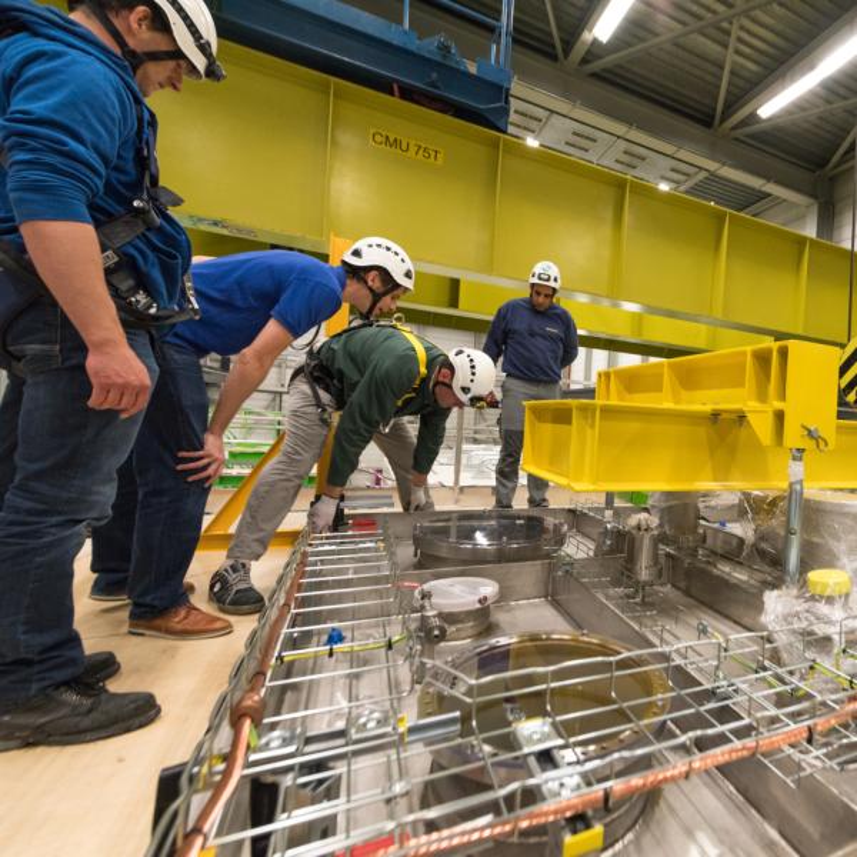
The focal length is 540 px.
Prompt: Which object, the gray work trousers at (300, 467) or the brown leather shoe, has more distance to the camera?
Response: the gray work trousers

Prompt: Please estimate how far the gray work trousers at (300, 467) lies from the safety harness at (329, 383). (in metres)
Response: 0.38 meters

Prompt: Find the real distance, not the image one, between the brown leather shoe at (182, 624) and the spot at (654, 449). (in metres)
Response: 1.42 meters

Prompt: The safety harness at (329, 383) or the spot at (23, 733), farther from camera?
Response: the safety harness at (329, 383)

